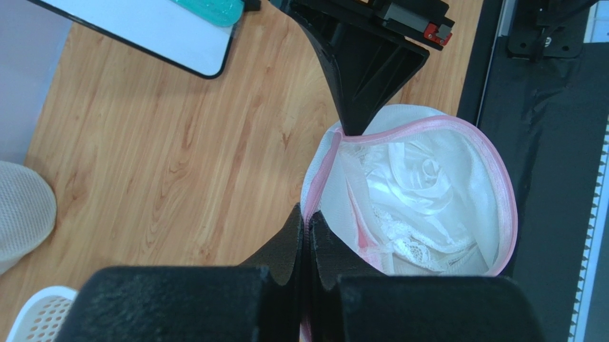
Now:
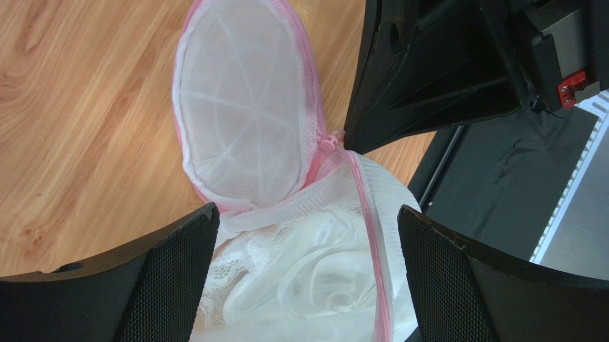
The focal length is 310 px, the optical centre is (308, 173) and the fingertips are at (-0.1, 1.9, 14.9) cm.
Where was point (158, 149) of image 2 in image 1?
[263, 180]
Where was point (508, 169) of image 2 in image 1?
[537, 116]
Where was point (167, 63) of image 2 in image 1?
[257, 127]
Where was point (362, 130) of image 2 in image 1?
[348, 118]
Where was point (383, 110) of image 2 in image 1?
[352, 99]
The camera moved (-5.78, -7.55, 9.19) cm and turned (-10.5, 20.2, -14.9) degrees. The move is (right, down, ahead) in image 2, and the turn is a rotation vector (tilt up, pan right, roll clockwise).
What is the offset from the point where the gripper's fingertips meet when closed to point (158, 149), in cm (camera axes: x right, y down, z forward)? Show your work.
Match in image 1: (263, 180)
Lens distortion: small
With the camera's turn undone = (263, 180) rotated by (10.5, -20.2, 14.9) degrees = (147, 91)
Parallax in y = 91 - 149 = -58 px
Pixels from centre = 91 - 173 = -82 px
Depth = (focal length * move down - pixels from centre * move ahead) / parallax = (310 * (-7.55) - (-82) * 9.19) / (-58) = (-2340.5 - (-753.58)) / (-58) = -1586.92 / (-58) = 27.4 cm
Right of the camera ~ -13.4 cm
Down from the camera ~ -2.2 cm
Offset = (right, down, depth) - fingertips = (-13.4, -2.2, 27.4) - (-0.1, 1.9, 14.9) = (-13.3, -4.1, 12.5) cm
Is that point where the fingertips would close? no
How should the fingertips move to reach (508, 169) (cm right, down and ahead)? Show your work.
Match in image 1: (537, 116)
Lens distortion: small
With the camera's turn undone = (537, 116) rotated by (10.5, -20.2, 14.9) degrees = (416, 111)
Parallax in x = 416 - 508 = -92 px
Pixels from centre = 416 - 308 = 108 px
Depth = (focal length * move right - pixels from centre * move ahead) / parallax = (310 * (-5.78) - 108 * 9.19) / (-92) = (-1791.8 - 992.52) / (-92) = -2784.32 / (-92) = 30.3 cm
Right of the camera ~ 19.8 cm
Down from the camera ~ -0.4 cm
Offset = (right, down, depth) - fingertips = (19.8, -0.4, 30.3) - (-0.1, 1.9, 14.9) = (19.9, -2.3, 15.4) cm
Is that point where the fingertips would close? no
